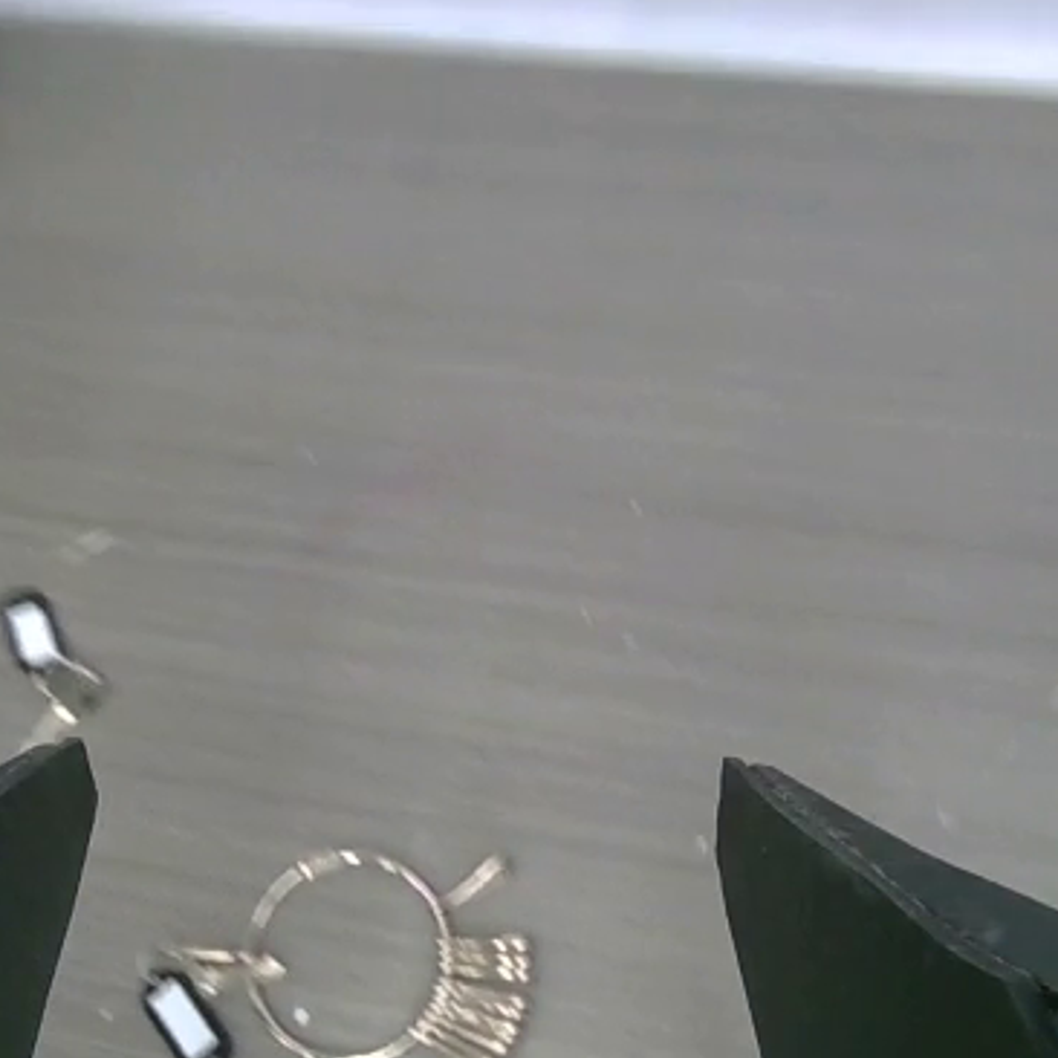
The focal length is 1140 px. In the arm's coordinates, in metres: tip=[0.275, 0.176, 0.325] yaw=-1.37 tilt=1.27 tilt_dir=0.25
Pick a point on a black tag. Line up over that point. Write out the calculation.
Black tag: at (192, 1027)
Spot straight below the gripper: (528, 1000)
Gap right in the image ~ -0.132 m
Gap up in the image ~ -0.011 m
Image right, in the arm's axes = (cos(yaw), sin(yaw)) = (cos(-1.37), sin(-1.37)) = (0.199, -0.980)
Image up, in the arm's axes = (-sin(yaw), cos(yaw)) = (0.980, 0.199)
Move = gap right * image right + gap up * image up = -0.132 * (0.199, -0.980) + (-0.011) * (0.980, 0.199) = (-0.037, 0.127) m
Target = tip + move = (0.275, 0.176) + (-0.037, 0.127) = (0.238, 0.303) m
Distance to move = sqrt((-0.037)**2 + 0.127**2) = 0.132 m
Lined up before the move (within 0.02 m)? 0.132 >= 0.02, so no
